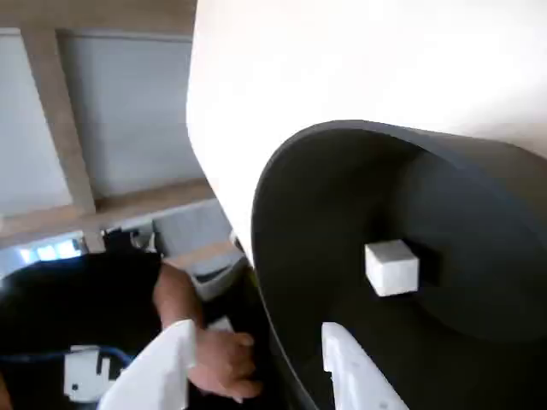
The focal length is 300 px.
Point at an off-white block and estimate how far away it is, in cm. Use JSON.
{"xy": [391, 265], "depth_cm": 16.6}
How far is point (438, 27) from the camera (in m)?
0.143
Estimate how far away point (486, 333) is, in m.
0.159
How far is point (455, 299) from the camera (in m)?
0.168
